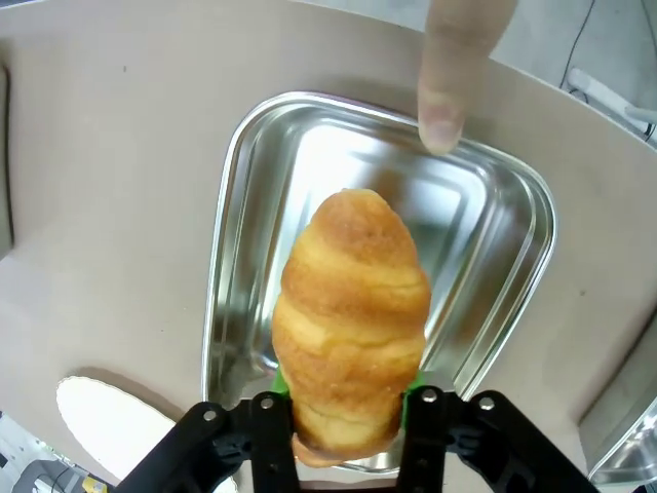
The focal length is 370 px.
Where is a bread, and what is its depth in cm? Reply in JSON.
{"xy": [351, 309], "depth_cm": 9.8}
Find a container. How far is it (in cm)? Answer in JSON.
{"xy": [238, 185], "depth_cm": 13.7}
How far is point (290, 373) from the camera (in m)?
0.105
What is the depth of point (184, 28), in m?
0.158
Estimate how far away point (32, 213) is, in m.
0.223
